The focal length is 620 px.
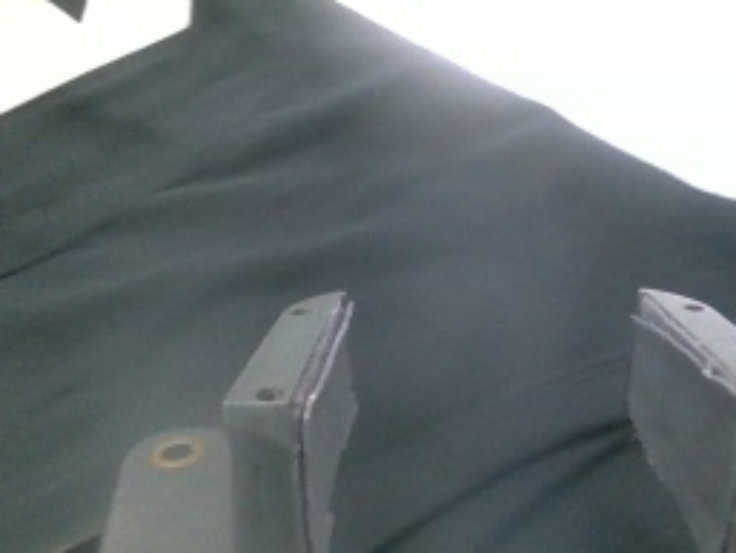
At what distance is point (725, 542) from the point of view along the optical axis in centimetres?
6.9

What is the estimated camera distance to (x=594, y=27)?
11.13 inches

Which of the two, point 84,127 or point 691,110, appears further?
point 84,127

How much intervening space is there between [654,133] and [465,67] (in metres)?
0.091

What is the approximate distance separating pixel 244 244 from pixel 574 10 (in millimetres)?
194

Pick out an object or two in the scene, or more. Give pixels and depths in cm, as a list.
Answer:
- cloth (259, 202): 25.3 cm

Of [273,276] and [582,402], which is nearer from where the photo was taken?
[582,402]

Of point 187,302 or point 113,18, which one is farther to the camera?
point 113,18

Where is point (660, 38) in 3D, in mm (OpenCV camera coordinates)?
(130, -106, 268)

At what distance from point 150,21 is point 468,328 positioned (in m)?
0.279

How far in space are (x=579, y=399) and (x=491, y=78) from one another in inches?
6.36

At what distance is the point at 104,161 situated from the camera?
0.295 meters

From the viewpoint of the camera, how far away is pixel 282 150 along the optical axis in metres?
0.269

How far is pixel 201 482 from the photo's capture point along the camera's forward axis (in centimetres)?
6.2

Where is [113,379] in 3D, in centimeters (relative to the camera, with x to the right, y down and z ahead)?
(-8.3, 3.4, 21.4)

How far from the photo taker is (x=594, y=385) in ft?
0.555

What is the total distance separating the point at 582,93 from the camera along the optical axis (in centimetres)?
25.5

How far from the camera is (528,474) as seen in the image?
0.157 meters
